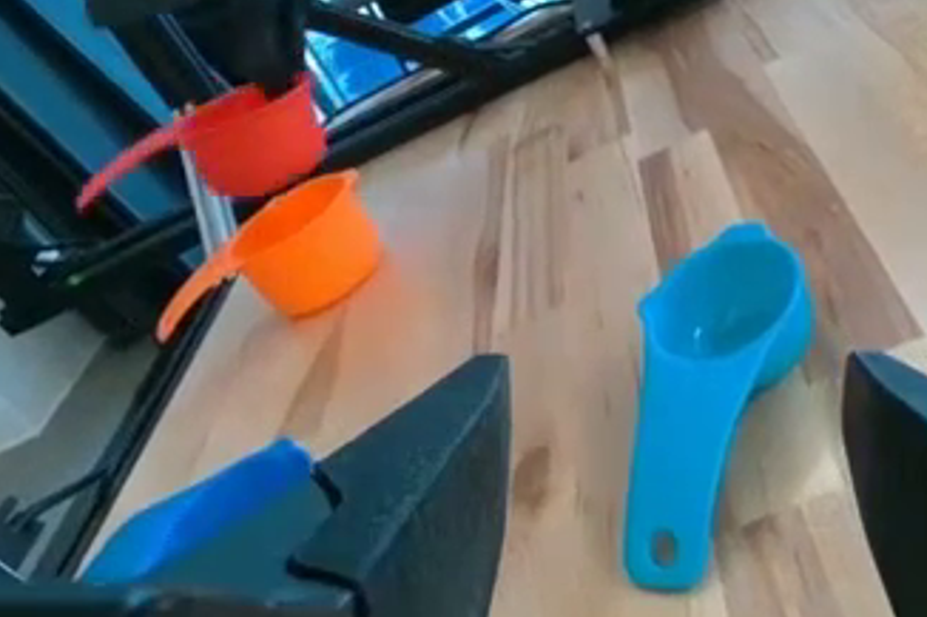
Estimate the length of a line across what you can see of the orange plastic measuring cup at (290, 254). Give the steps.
Actual size ~ 12.3 cm
Edges: (171, 298), (371, 225)
Apparent size = sqrt((371 - 171)**2 + (298 - 225)**2) = 213 px
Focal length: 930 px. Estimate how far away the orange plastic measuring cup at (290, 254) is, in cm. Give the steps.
Distance = focal length * actual size / apparent size = 930 * 12.3 / 213 = 53.7 cm
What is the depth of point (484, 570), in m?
0.090
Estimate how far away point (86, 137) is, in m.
2.495
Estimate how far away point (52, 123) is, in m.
2.400
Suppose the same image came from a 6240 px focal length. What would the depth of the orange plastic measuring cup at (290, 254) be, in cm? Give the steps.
Distance = focal length * actual size / apparent size = 6240 * 12.3 / 213 = 360.3 cm
